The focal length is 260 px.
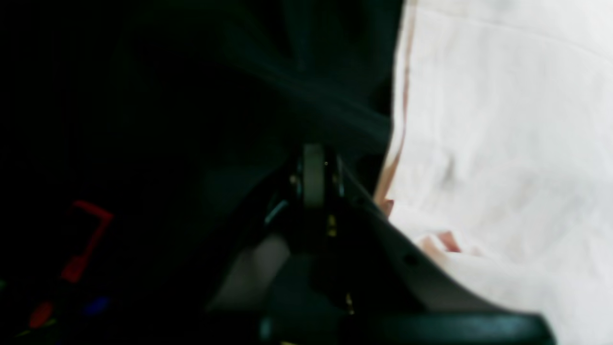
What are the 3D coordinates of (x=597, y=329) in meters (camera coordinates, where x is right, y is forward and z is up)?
(0.204, 0.180, -0.111)

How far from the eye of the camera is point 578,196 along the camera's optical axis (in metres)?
0.19

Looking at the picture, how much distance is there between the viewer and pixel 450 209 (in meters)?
0.19

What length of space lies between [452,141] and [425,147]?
19mm

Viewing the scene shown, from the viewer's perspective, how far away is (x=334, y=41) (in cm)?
19.7

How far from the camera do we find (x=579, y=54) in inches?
7.54

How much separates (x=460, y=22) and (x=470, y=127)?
8.2cm

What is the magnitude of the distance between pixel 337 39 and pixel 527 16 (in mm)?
148

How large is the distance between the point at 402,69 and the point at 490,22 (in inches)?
3.11

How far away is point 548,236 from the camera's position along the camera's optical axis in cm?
18.7

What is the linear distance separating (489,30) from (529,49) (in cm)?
3.3

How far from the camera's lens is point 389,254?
6.5 centimetres

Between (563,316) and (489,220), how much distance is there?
0.09 meters

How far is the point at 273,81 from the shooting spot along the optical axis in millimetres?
192

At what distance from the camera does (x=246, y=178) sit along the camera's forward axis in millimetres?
194

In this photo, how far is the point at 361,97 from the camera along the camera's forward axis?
0.632ft

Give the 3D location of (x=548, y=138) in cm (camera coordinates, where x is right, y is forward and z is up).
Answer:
(17.2, 18.7, 2.7)

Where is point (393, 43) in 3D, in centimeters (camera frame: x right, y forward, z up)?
(6.2, 19.6, 10.0)
